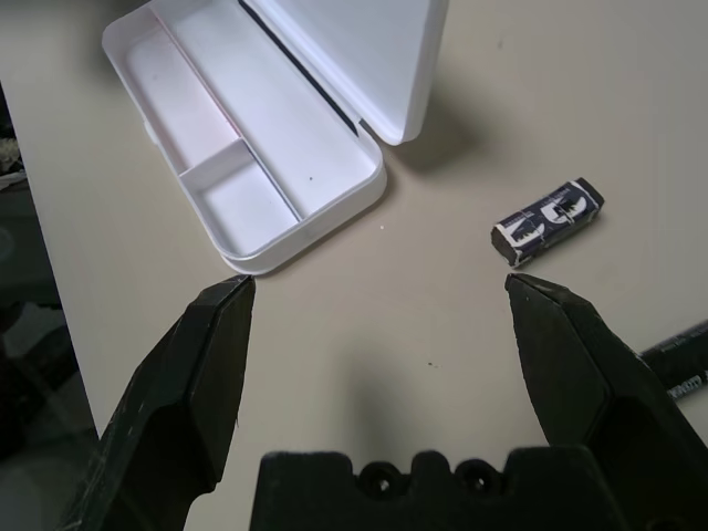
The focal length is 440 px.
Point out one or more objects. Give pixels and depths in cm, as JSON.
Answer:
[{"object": "small black-and-silver eraser-like block", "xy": [548, 222], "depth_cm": 17.3}]

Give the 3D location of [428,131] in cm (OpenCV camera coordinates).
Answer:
(4.1, -6.7, 21.5)

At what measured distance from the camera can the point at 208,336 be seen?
0.088 meters

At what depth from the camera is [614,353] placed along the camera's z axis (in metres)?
0.082

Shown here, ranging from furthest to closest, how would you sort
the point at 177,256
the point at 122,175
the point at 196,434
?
the point at 122,175
the point at 177,256
the point at 196,434

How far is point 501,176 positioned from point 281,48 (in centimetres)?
14.5

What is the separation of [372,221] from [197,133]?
0.366 ft

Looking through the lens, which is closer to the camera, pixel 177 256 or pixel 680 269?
pixel 680 269

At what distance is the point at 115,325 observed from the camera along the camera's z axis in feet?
0.652

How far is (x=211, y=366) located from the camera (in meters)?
0.086

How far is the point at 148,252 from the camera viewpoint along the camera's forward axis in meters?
0.212

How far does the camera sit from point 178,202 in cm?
22.2

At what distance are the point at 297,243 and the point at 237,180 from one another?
2.03 inches

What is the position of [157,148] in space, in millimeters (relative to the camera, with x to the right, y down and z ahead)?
(-104, -65, 239)

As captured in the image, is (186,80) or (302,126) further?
(186,80)

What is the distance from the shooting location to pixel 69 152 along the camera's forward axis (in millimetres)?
249

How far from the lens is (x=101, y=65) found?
0.905 ft

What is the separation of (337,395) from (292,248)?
0.217 ft
